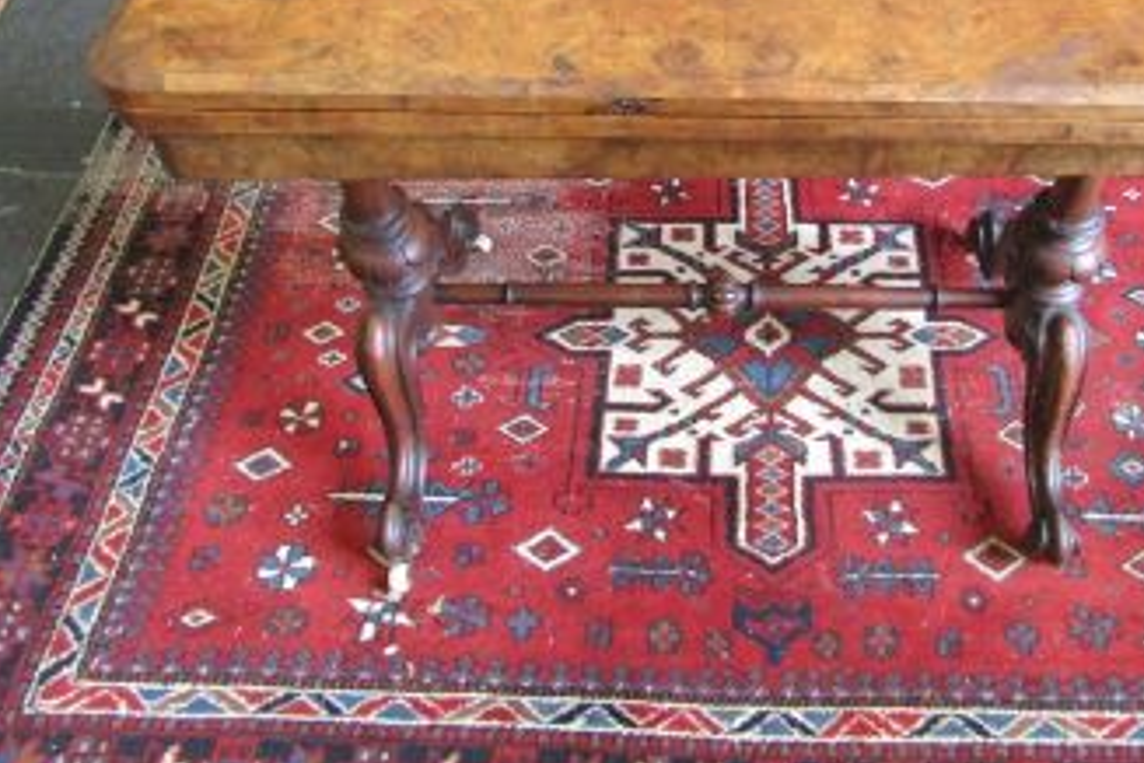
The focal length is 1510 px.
Nearer to camera: the cabriole leg at pixel (393, 337), or the table apron?
=> the table apron
how far away is the table apron at pixel (718, 152) from the cabriole leg at pixel (393, 337)
=> 0.42 metres
